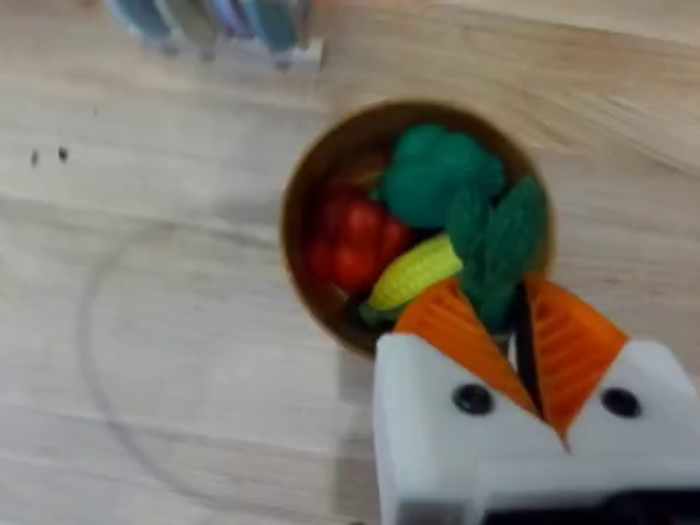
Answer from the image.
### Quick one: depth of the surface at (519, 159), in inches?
~10.6 in

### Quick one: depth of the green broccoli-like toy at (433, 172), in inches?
~10.1 in

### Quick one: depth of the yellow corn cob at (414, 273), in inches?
~11.1 in

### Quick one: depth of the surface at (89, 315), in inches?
~14.0 in

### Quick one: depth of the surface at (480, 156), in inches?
~10.0 in

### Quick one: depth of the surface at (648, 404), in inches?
~4.5 in

